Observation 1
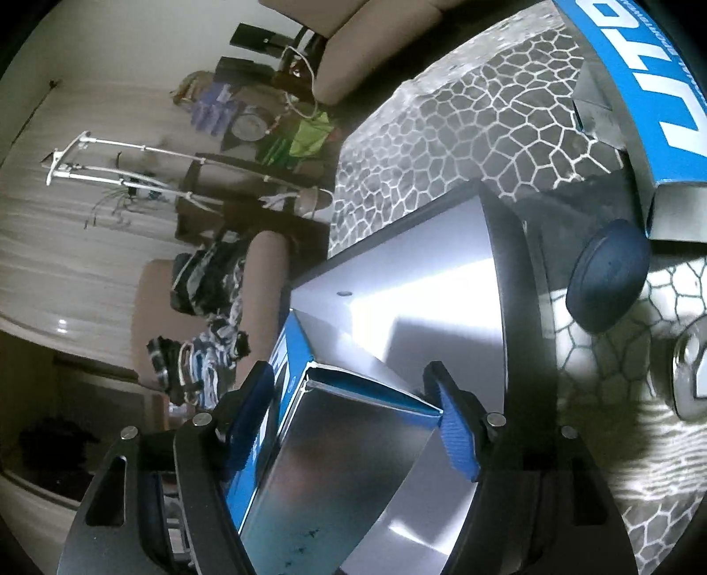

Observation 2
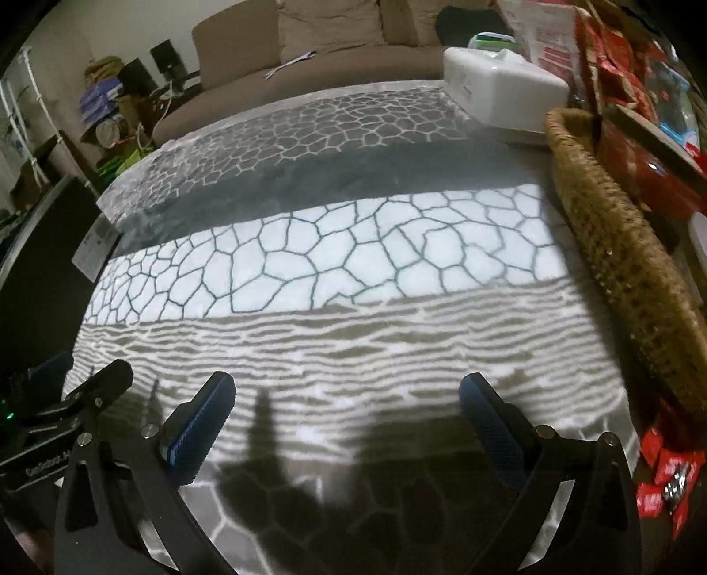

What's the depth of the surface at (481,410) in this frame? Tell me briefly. 0.086 m.
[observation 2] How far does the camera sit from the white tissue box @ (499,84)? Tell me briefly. Looks like 0.175 m.
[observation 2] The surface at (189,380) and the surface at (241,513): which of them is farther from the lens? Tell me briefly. Farther: the surface at (189,380)
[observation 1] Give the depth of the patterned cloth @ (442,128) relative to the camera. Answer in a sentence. Its depth is about 0.301 m.
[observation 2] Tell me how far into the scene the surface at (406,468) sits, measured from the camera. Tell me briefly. Maybe 0.100 m.
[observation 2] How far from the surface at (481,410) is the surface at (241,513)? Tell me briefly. ~0.123 m
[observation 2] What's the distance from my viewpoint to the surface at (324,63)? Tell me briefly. 0.724 m or so.
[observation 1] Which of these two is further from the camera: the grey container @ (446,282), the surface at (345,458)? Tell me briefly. Probably the grey container @ (446,282).
